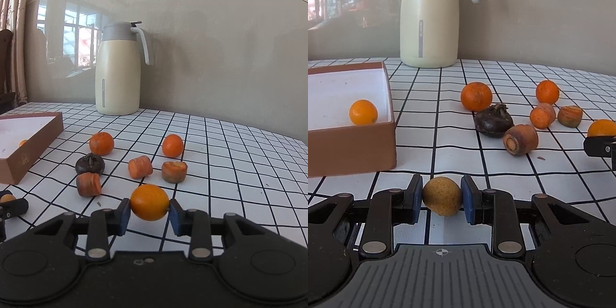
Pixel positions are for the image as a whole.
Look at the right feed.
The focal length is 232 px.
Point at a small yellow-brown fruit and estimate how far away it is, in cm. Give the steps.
Pixel: (442, 196)
Endpoints: (442, 176), (442, 216)
Apparent span = 216 − 176 = 40 px
Real span ≈ 2.5 cm
Depth = focal length × real span ÷ apparent span = 232 × 2.5 ÷ 40 = 14.5 cm
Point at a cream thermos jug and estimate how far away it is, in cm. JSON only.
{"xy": [429, 10], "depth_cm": 43.1}
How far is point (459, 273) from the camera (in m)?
0.051
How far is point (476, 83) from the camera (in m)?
0.304
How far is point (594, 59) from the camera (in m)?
0.590
